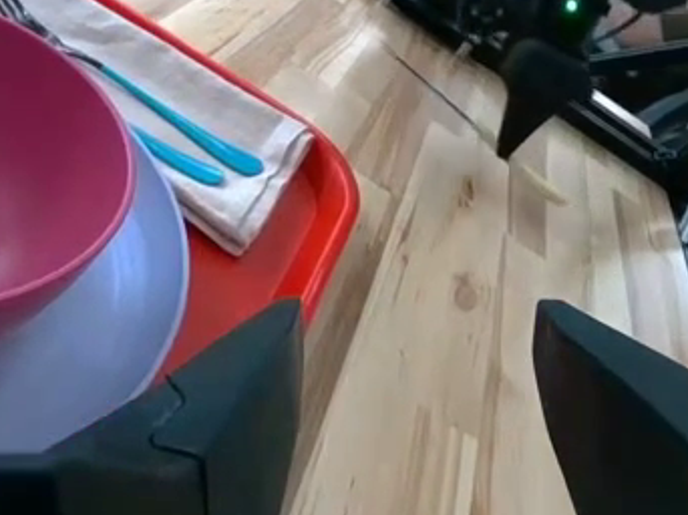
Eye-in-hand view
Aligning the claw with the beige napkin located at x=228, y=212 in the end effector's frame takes 8.7 cm to the left and 6.2 cm down.
